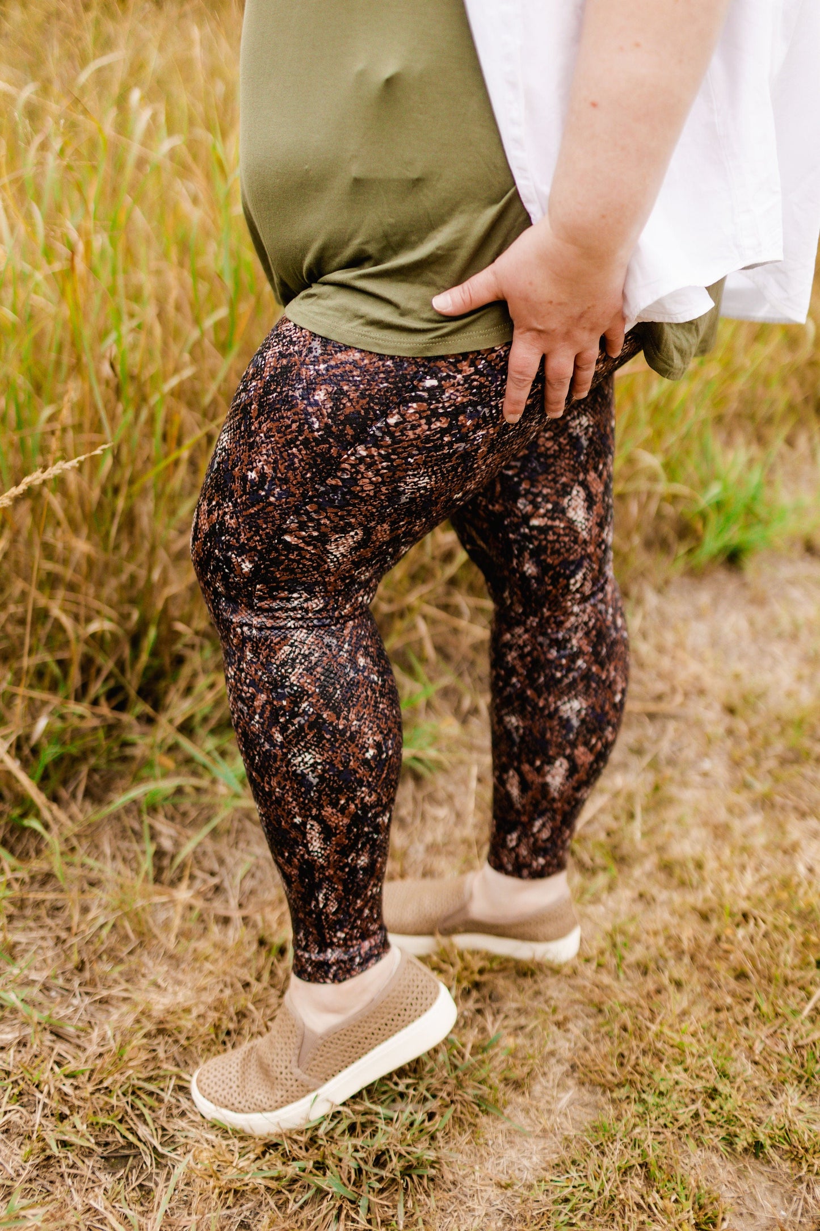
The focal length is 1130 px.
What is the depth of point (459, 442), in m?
0.806
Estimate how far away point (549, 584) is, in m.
1.015
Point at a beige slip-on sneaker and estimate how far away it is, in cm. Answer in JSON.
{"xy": [323, 1059], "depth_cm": 102.0}
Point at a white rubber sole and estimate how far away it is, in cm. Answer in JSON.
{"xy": [343, 1080], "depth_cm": 102.9}
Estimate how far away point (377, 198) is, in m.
0.759
